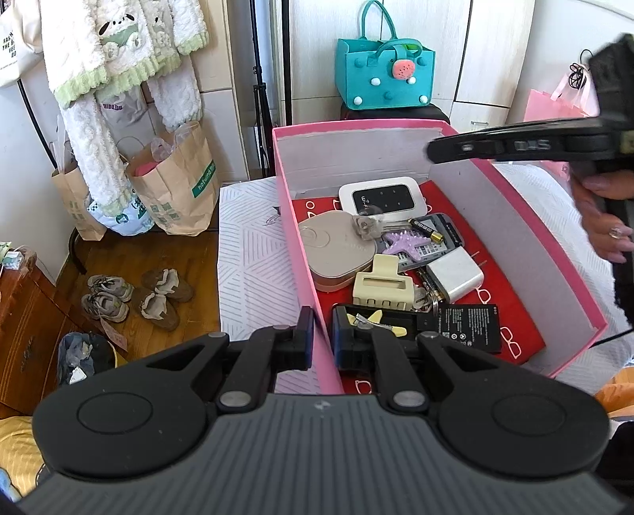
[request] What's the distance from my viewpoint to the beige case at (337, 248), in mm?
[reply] roughly 283 millimetres
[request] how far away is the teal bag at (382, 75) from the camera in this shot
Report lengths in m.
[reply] roughly 0.769 metres
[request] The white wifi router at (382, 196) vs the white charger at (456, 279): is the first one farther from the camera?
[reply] yes
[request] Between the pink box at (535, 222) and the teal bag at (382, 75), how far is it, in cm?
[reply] roughly 74.7 centimetres
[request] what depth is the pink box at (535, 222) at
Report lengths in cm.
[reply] roughly 20.5 centimetres
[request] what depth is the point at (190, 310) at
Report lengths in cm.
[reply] roughly 98.1 centimetres
